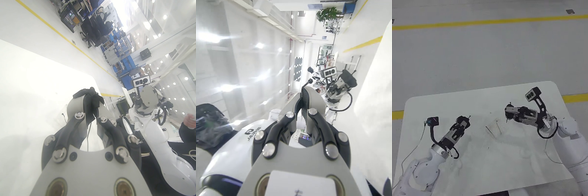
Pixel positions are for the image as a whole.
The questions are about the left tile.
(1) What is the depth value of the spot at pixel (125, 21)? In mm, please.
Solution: 5018 millimetres.
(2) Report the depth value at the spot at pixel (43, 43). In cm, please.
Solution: 139.8 centimetres.
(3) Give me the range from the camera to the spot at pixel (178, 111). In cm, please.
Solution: 593.2 centimetres.
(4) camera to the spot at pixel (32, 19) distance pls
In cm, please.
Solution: 138.0 centimetres.
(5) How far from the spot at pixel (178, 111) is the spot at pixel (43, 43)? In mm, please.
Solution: 8005 millimetres.
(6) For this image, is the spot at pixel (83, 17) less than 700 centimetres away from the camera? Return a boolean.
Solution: True
